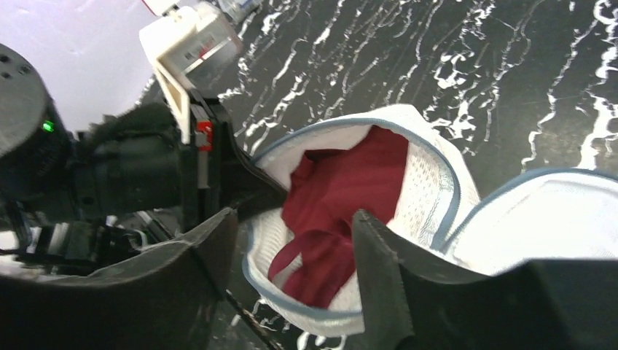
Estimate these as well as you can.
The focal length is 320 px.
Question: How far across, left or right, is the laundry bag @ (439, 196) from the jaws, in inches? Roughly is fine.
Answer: Right 4 inches.

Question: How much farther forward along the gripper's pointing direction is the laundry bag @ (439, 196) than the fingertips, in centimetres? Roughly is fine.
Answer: 4 centimetres.

